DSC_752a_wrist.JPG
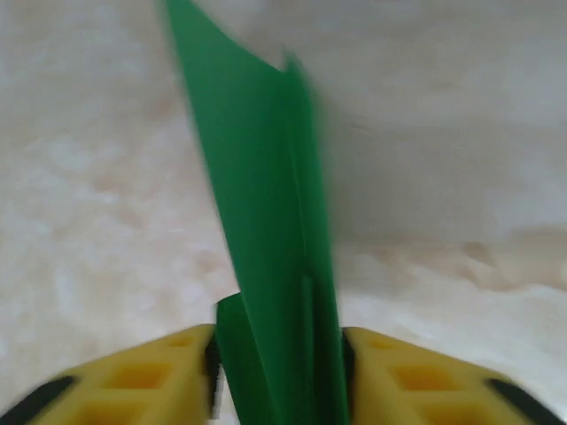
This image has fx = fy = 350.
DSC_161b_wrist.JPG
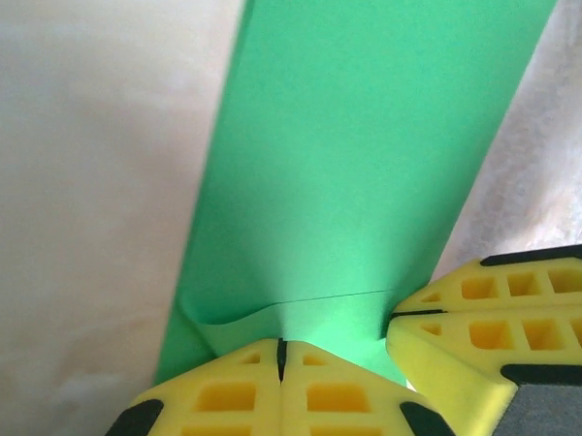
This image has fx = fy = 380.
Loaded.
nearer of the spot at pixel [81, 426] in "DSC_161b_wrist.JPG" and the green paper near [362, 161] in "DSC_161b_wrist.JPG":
spot at pixel [81, 426] in "DSC_161b_wrist.JPG"
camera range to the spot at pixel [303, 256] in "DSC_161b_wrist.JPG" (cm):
8.9
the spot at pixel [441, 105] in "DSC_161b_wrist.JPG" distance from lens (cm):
10.2
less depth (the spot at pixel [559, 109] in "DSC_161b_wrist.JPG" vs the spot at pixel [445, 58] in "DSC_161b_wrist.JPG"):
spot at pixel [445, 58] in "DSC_161b_wrist.JPG"
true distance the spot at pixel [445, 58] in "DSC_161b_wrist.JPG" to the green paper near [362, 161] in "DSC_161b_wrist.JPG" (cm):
3.6
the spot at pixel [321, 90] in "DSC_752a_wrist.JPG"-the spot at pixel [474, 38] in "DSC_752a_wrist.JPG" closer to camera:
spot at pixel [474, 38] in "DSC_752a_wrist.JPG"
